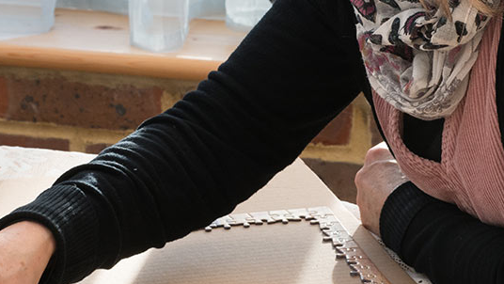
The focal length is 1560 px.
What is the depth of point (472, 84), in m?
1.319
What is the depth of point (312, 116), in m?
1.522
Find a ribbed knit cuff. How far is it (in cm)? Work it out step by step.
Position in the image: (66, 233)
Opposite edges: (52, 186), (70, 282)
Size in pixels = sqrt((70 - 52)**2 + (282 - 186)**2) = 98 px
Actual size ~ 8.5 cm
Distance from the camera = focal length * actual size / size in pixels = 1560 * 8.5 / 98 = 135.3 cm
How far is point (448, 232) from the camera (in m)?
1.392
